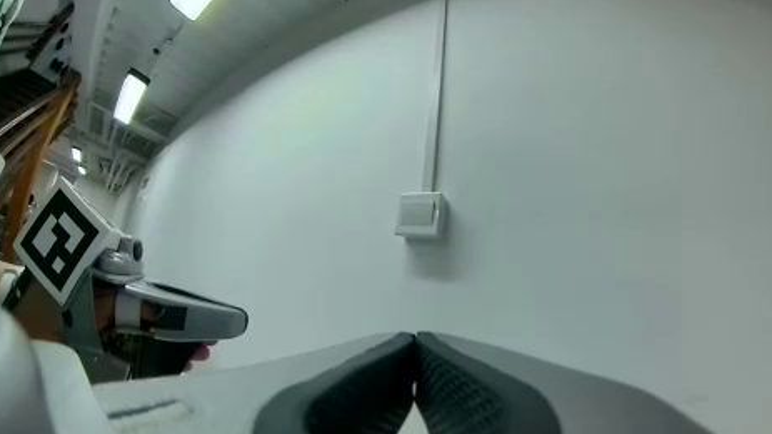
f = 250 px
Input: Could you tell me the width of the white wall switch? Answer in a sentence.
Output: I'd estimate 9.0 cm.
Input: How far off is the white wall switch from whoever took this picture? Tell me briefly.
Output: 47.8 cm or so.
